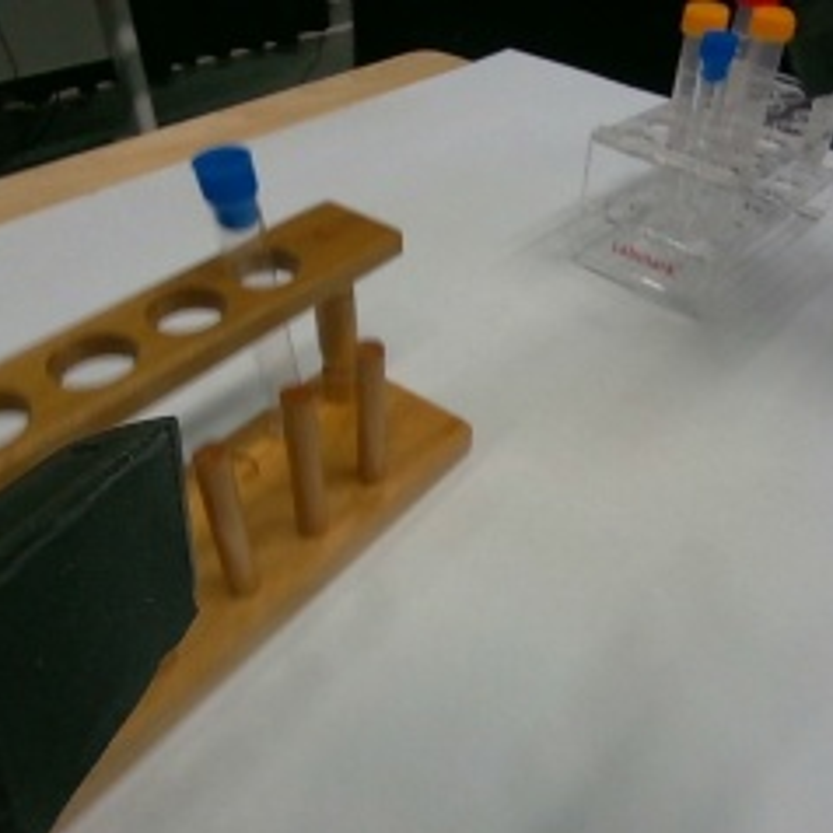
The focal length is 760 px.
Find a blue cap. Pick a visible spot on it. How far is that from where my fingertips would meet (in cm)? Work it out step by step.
Where the fingertips would meet: pixel (551, 471), depth ~ 11.4 cm
Blue cap: pixel (222, 166), depth ~ 20.3 cm
Ahead = object depth - fingertip depth = 20.3 - 11.4 = 8.9 cm
Right of the fingertips ~ -8.0 cm
Down from the fingertips ~ -7.6 cm
Total distance = sqrt(ahead**2 + right**2 + down**2) = sqrt(8.9**2 + (-8.0)**2 + (-7.6)**2) = 14.2 cm
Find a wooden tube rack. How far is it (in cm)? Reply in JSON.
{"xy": [330, 246], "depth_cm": 24.6}
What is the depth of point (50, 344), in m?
0.200
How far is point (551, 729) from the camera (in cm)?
21.9
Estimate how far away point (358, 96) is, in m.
0.626
